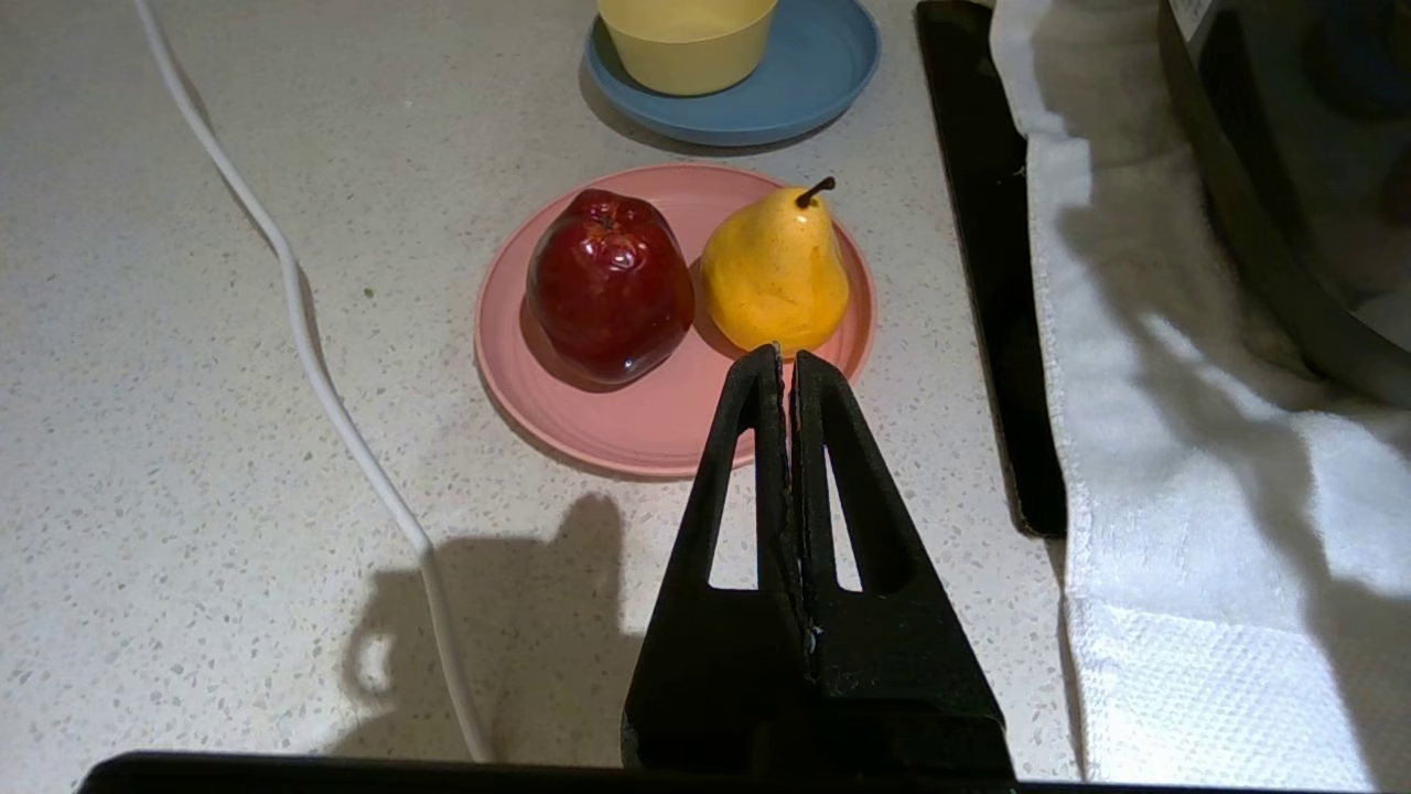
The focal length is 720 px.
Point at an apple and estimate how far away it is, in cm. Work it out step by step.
Pixel: (610, 293)
Opposite edges: (562, 212), (660, 361)
Apparent span = √((660 − 562)² + (361 − 212)²) = 178 px
True span ≈ 8.0 cm
Distance = focal length × true span / apparent span = 720 × 8.0 / 178 = 32.4 cm
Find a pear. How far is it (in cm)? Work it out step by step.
Pixel: (772, 266)
Opposite edges: (703, 281), (841, 262)
Apparent span = √((841 − 703)² + (281 − 262)²) = 139 px
True span ≈ 6.6 cm
Distance = focal length × true span / apparent span = 720 × 6.6 / 139 = 34.2 cm
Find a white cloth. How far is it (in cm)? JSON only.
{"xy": [1237, 470], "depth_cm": 33.0}
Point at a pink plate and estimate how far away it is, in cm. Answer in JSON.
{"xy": [634, 428], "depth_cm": 35.1}
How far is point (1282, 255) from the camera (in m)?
0.332
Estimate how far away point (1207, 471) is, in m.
0.330
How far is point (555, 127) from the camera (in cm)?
48.9
